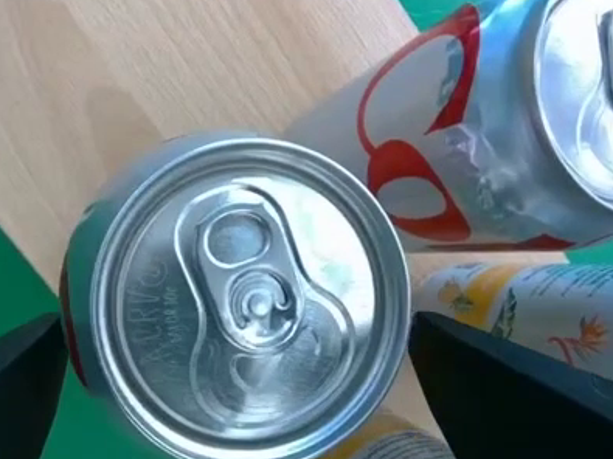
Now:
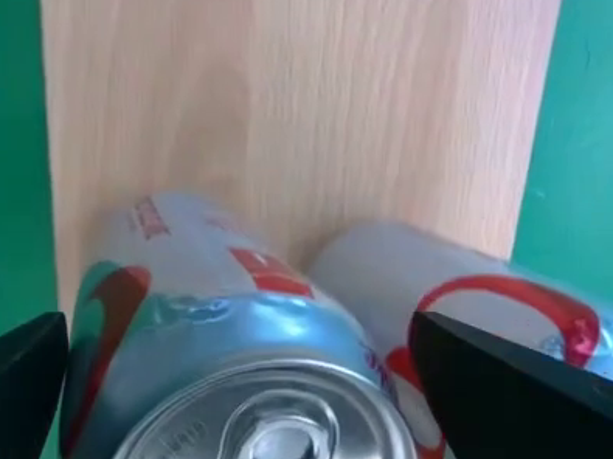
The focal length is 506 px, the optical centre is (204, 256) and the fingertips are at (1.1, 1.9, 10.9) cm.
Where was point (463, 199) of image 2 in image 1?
[360, 48]
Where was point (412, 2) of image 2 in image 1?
out of view
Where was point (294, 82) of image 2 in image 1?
[159, 65]
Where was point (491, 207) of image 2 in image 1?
[385, 35]
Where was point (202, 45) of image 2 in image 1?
[71, 86]
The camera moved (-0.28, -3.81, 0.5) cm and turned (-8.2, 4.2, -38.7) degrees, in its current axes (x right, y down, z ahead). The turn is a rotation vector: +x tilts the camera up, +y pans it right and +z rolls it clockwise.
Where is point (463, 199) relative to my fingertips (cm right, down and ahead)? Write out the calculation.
In image 1: (360, 48)
Lens distortion: small
With the camera's turn undone = (360, 48) rotated by (8.2, -4.2, 38.7) degrees = (451, 110)
Shift in y = 110 - 199 = -89 px
Pixels from centre = 110 - 256 = -146 px
Depth = (focal length * move down - pixels from centre * move ahead) / shift = (506 * (-3.81) - (-146) * 0.5) / (-89) = (-1927.86 - (-73)) / (-89) = -1854.86 / (-89) = 20.8 cm
Right of the camera = (x - centre x) * depth / focal length = (463 - 204) * 20.8 / 506 = 10.6 cm
Down from the camera = (y - centre y) * depth / focal length = (199 - 256) * 20.8 / 506 = -2.3 cm
From the fingertips = (right, down, depth) - fingertips = (10.6, -2.3, 20.8) - (1.1, 1.9, 10.9) = (9.5, -4.2, 9.9) cm
If I closed now, would that point be between the fingertips? no
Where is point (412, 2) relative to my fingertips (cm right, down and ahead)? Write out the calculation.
In image 1: out of view, so can't triangulate
Depth: about 18.4 cm
Right of the camera: about 7.6 cm
Down from the camera: about -9.4 cm
From the fingertips = (right, down, depth) - fingertips = (7.6, -9.4, 18.4) - (1.1, 1.9, 10.9) = (6.5, -11.3, 7.5) cm
If I closed now, would that point be between the fingertips? no
